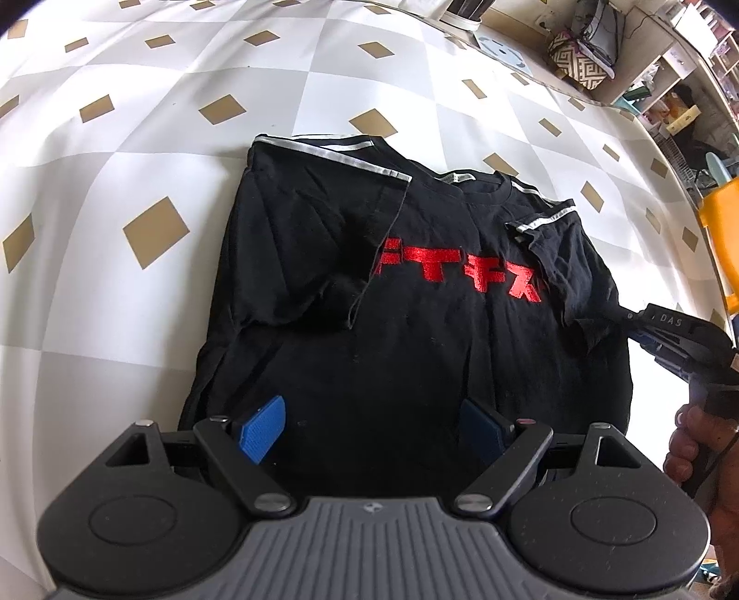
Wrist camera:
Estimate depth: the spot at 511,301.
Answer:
26.2 centimetres
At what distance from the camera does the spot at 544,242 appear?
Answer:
29.7 centimetres
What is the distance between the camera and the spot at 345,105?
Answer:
33.6 centimetres
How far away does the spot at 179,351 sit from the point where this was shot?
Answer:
18.6 centimetres
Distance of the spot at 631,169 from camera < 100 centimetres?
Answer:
yes
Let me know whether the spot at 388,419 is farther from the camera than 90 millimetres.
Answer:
yes
